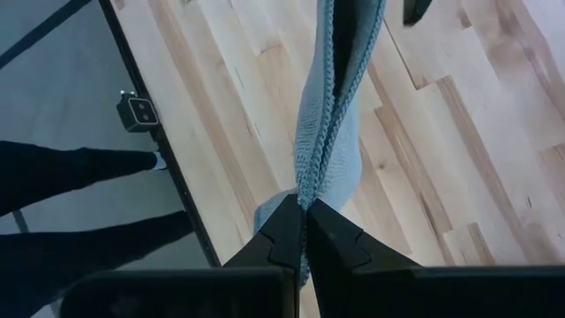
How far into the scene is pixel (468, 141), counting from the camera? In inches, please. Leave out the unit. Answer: 14.1
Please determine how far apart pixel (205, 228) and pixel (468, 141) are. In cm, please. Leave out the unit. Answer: 39.4
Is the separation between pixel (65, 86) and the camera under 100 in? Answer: yes
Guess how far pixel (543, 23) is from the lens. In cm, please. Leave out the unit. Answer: 33.0
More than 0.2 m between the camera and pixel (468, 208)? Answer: yes
